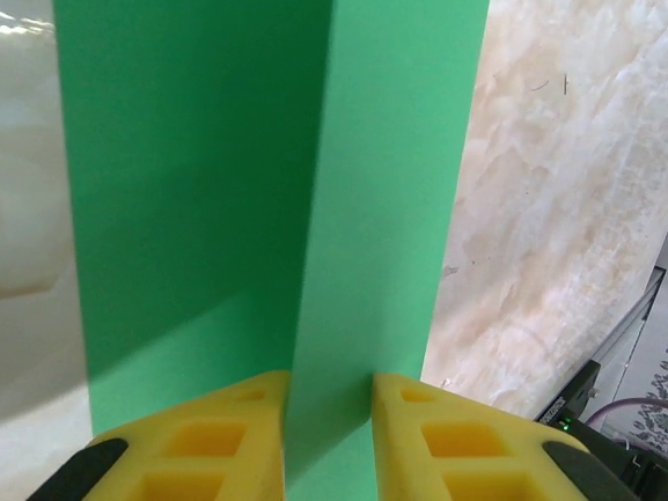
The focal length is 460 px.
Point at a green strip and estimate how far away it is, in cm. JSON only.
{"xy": [193, 44], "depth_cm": 7.1}
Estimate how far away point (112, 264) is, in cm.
8.4
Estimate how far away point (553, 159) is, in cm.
21.1
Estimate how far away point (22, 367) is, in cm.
8.2
